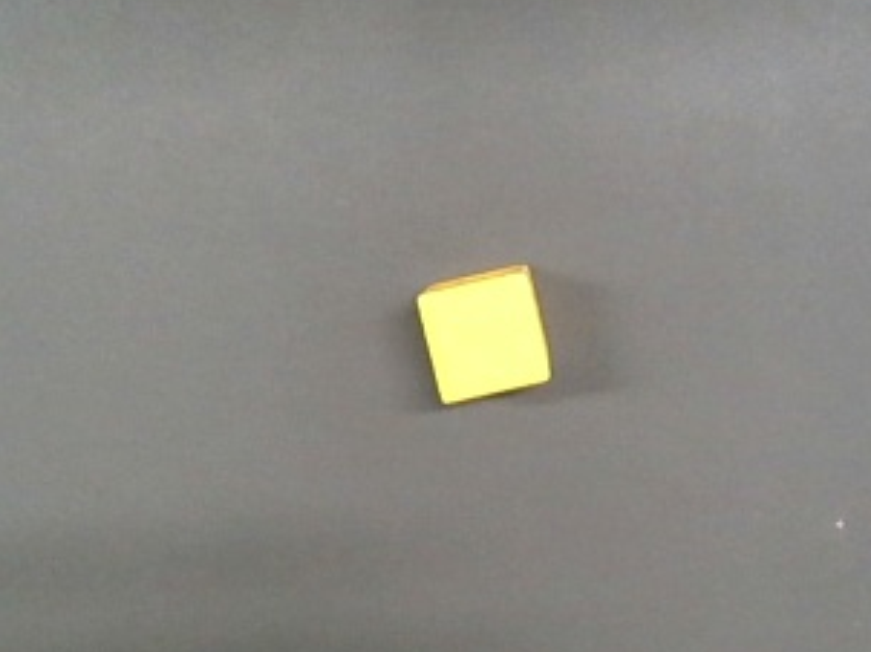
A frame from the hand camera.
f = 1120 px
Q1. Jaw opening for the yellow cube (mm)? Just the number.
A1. 49

